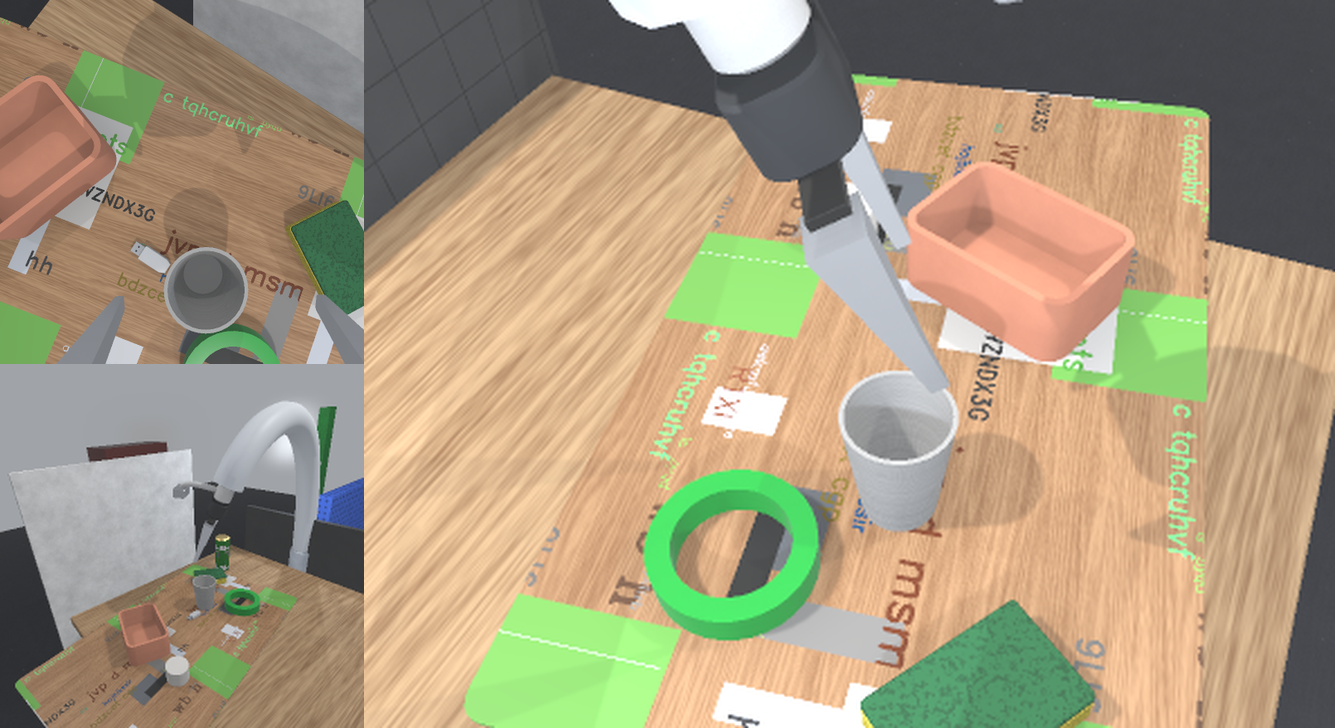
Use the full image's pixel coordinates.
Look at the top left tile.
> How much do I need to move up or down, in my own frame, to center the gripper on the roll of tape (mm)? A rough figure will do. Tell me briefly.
127 mm down.
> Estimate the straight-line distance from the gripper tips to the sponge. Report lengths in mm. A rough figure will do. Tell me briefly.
roughly 206 mm
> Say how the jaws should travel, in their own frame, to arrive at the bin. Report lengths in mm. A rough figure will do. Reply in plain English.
To get to the bin: 214 mm to the left, 43 mm up and 200 mm forward.
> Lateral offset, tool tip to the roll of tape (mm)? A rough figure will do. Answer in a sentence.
My estimate is 21 mm to the right.
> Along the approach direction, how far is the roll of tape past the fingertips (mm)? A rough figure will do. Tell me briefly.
Approximately 115 mm.
